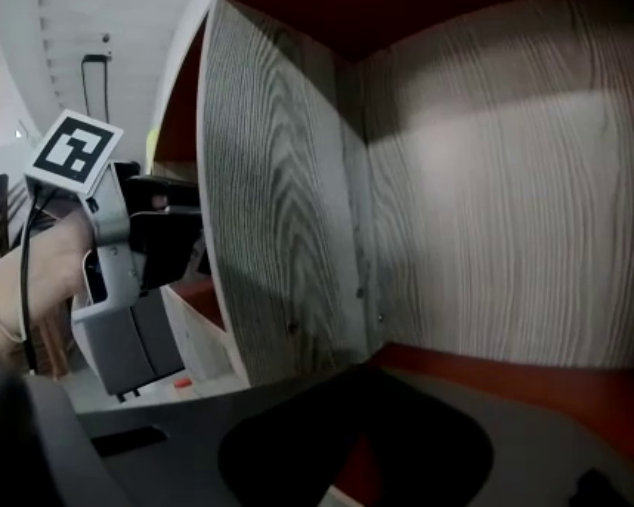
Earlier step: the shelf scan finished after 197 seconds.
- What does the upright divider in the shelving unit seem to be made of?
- It seems to be made of wood or a wood-effect board with a grey grain.
- In this picture, how far from the camera is the spot at pixel <386, 121>? (in centimetres)
- 15.8 centimeters.
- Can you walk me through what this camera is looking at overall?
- The camera looks into a shelving unit with grey wood-grain panels and reddish surfaces above and below. On the left, beyond a divider, a hand is holding a grey and black device with a black-and-white square marker on top. Dark gripper parts fill the bottom of the view.
- Find the distance between the spot at pixel <492, 356> and the camera. (in centimetres)
- 12.4 centimeters.
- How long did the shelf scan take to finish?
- 197 seconds
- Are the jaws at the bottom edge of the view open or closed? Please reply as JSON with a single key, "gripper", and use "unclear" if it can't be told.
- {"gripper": "unclear"}
- I want to know how far the red floor at pixel <551, 389> is from the camera. (in centimetres)
- 7.5 centimeters.
